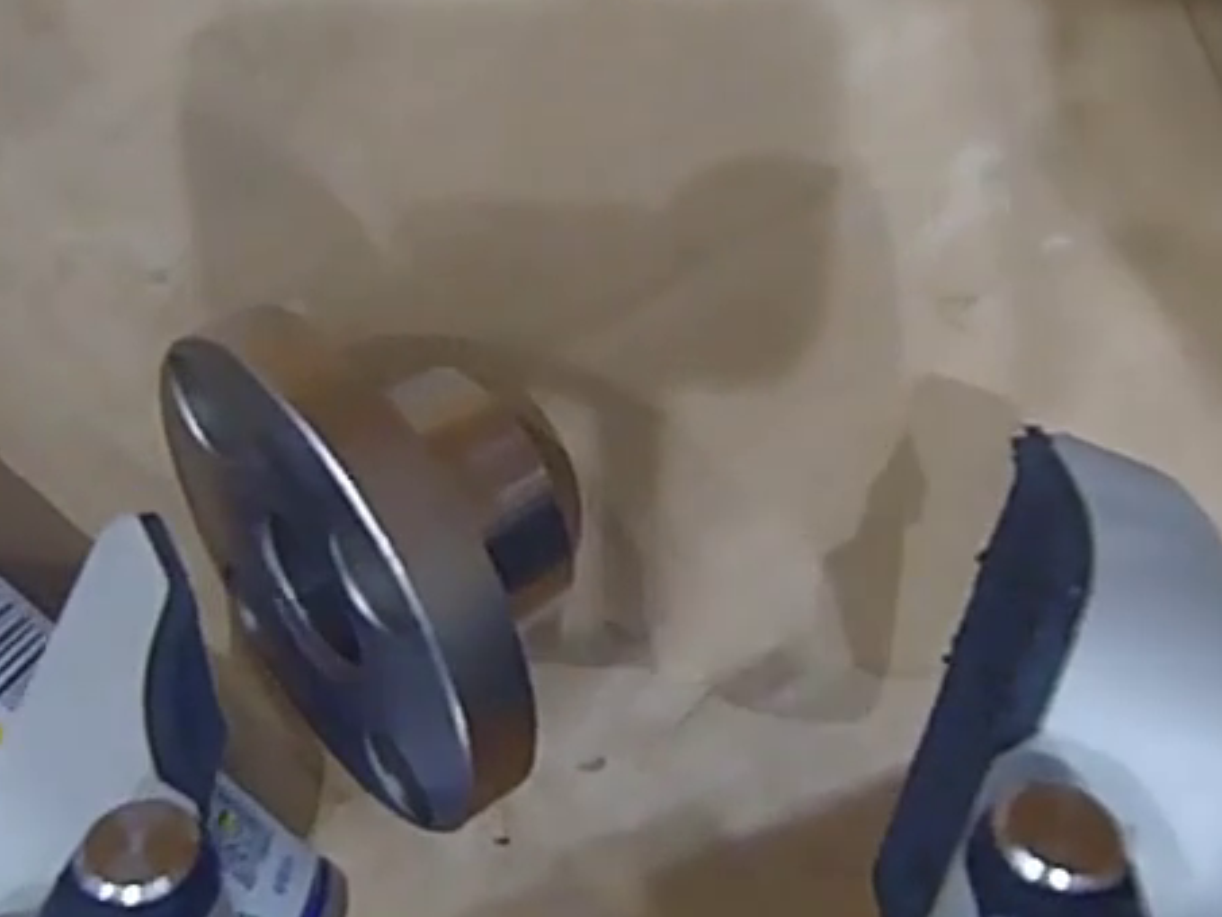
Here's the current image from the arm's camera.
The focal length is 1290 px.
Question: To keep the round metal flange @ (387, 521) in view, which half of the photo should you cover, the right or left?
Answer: Right.

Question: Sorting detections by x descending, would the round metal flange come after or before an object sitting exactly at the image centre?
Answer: After.

